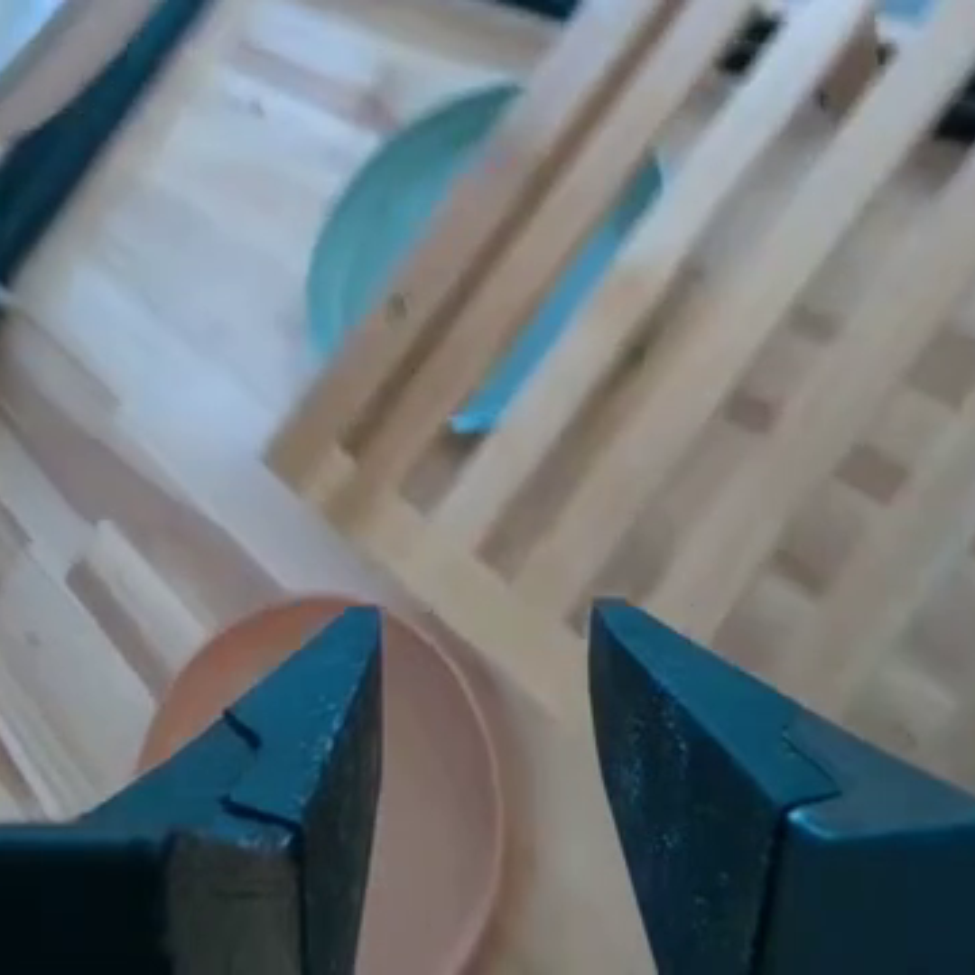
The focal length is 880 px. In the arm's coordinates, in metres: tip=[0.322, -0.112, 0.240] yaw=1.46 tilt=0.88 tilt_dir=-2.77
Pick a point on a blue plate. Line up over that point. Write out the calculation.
Blue plate: at (396, 190)
Spot straight below the gripper: (775, 777)
Error right in the image: about -0.143 m
Error up in the image: about 0.307 m
Image right, in the arm's axes = (cos(yaw), sin(yaw)) = (cos(1.46), sin(1.46)) = (0.111, 0.994)
Image up, in the arm's axes = (-sin(yaw), cos(yaw)) = (-0.994, 0.111)
Move = error right * image right + error up * image up = -0.143 * (0.111, 0.994) + 0.307 * (-0.994, 0.111) = (-0.321, -0.108) m
New position = tip + move = (0.322, -0.112) + (-0.321, -0.108) = (0.001, -0.220) m
Length of the move = sqrt((-0.321)^2 + (-0.108)^2) = 0.339 m
Lined up before moving (within 0.02 m)? 0.339 >= 0.02, so no
